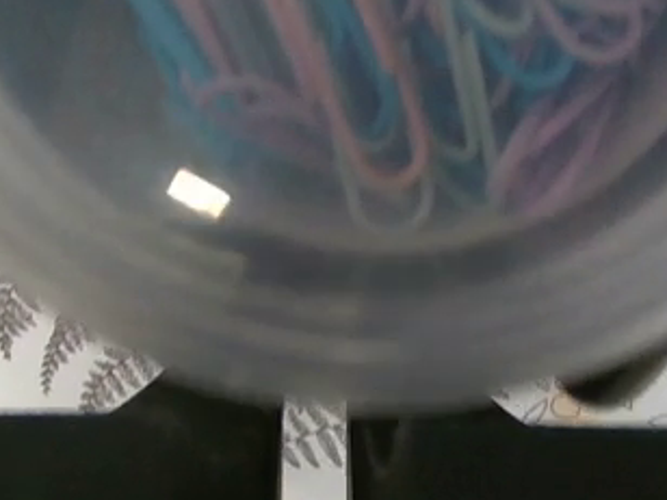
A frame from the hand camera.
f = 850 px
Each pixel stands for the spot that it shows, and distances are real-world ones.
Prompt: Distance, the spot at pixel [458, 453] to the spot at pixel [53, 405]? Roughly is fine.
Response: The distance is about 20 cm.

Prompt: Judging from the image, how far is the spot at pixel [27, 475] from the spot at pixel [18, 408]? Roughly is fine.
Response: Somewhere around 20 cm.

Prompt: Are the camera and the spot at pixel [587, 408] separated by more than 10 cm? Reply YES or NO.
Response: YES

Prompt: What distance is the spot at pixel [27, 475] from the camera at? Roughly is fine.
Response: Roughly 3 cm from the viewpoint.

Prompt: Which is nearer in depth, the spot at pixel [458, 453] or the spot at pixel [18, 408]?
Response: It looks like the spot at pixel [458, 453] is nearer.

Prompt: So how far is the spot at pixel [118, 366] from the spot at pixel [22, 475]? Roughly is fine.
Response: Roughly 18 cm.

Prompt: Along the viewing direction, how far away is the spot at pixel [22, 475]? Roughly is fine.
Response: About 3 cm from the camera.

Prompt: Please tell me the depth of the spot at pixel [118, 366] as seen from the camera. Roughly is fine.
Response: The camera is 21 cm from the spot at pixel [118, 366].

